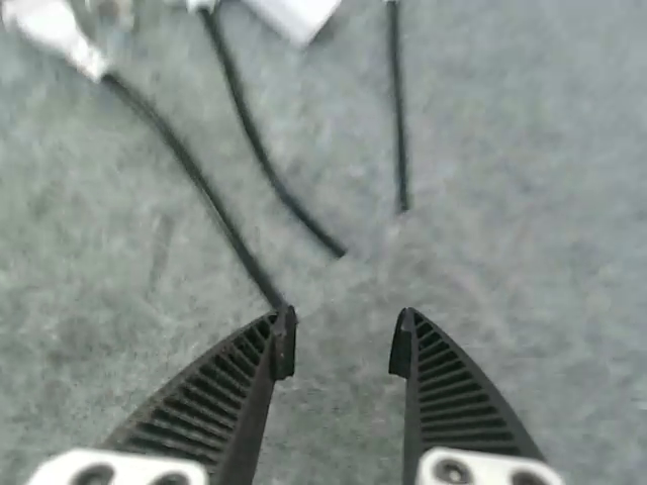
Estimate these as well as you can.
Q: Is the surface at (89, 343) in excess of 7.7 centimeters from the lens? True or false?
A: true
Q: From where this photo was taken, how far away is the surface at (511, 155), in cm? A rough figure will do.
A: 25 centimeters
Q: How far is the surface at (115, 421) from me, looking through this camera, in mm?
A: 151 millimeters
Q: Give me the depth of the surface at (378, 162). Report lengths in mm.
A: 217 millimeters
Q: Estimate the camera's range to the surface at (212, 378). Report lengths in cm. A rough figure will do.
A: 10 centimeters
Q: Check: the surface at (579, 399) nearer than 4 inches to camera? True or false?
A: false
